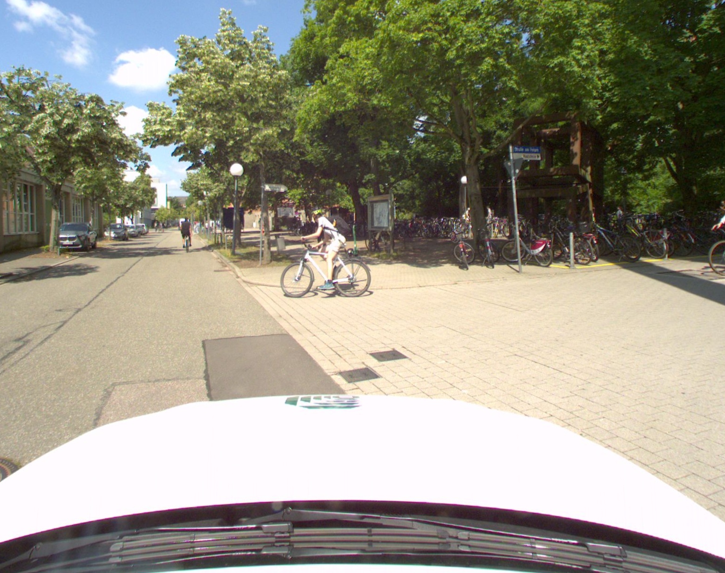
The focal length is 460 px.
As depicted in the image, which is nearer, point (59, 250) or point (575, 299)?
point (575, 299)

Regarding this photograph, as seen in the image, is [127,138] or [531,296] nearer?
[531,296]

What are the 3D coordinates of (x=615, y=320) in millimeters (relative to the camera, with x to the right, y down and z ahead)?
(3325, 399, 6610)

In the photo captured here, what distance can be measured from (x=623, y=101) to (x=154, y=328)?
12.7 metres

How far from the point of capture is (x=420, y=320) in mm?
6901

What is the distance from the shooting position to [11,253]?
23121 millimetres

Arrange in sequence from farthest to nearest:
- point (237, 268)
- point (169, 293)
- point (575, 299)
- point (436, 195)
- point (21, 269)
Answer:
1. point (436, 195)
2. point (21, 269)
3. point (237, 268)
4. point (169, 293)
5. point (575, 299)

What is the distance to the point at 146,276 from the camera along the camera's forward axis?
12841 mm

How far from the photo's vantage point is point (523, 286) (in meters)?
9.12

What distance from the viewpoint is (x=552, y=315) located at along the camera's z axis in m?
6.99

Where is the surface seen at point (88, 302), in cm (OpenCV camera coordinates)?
(-534, 32, 850)

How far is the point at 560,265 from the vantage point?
11.8 m

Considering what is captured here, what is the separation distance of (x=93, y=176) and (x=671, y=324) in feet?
102

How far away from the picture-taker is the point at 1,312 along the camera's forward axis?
7598 millimetres

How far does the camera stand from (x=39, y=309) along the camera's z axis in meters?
7.84

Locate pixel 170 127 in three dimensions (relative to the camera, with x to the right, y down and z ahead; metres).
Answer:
(-8.72, -7.08, 19.16)

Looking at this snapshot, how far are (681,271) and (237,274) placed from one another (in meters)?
10.8

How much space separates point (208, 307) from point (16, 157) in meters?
8.14

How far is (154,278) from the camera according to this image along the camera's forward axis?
485 inches

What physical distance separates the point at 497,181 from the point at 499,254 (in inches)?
1385

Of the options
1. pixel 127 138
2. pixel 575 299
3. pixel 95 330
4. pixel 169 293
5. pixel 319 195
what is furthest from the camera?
pixel 319 195

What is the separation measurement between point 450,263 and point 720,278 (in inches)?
223

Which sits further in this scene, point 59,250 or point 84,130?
point 59,250
